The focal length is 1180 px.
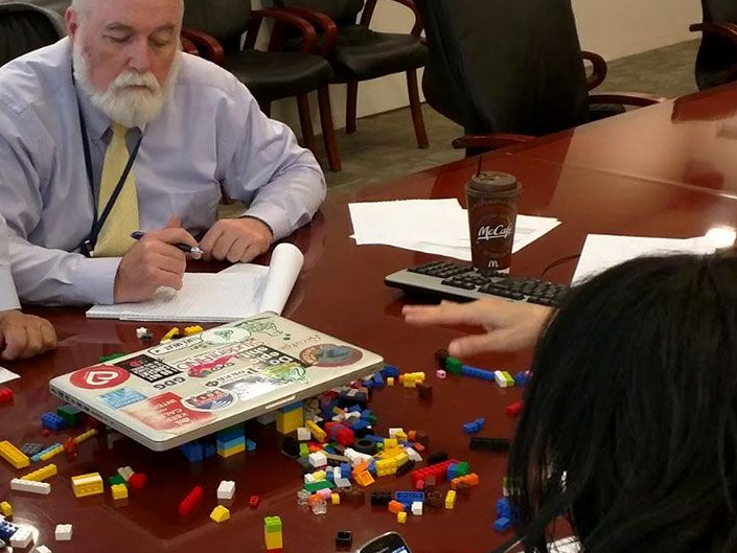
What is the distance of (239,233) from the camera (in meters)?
2.08

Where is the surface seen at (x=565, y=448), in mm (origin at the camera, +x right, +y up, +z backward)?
(140, -123, -864)

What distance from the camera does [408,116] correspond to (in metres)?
6.12

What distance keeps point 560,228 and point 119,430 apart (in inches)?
42.5

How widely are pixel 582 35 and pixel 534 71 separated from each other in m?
4.18

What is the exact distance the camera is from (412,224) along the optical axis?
2.21 metres

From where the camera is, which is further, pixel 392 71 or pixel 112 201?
pixel 392 71

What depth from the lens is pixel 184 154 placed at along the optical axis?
2.46 m

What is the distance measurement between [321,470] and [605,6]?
6316 mm

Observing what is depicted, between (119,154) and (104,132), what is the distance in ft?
0.19

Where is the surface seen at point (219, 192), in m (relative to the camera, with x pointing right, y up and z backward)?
(-0.33, 0.18, -2.55)

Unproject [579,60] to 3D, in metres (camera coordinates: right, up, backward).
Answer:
(0.58, 0.60, -3.27)

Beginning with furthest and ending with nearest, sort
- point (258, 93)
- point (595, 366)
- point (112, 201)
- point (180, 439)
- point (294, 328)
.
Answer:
point (258, 93)
point (112, 201)
point (294, 328)
point (180, 439)
point (595, 366)

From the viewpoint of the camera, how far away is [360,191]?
2444mm

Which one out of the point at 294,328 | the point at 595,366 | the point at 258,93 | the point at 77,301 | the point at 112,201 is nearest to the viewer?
the point at 595,366

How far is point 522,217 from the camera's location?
2248mm

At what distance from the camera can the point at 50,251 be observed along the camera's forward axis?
6.58 ft

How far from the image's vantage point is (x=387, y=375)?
5.19 ft

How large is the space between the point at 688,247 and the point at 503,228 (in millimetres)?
356

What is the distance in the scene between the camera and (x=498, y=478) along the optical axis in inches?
53.2

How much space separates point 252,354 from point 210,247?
1.96ft

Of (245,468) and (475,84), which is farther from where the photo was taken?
(475,84)

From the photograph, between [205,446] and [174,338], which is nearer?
[205,446]
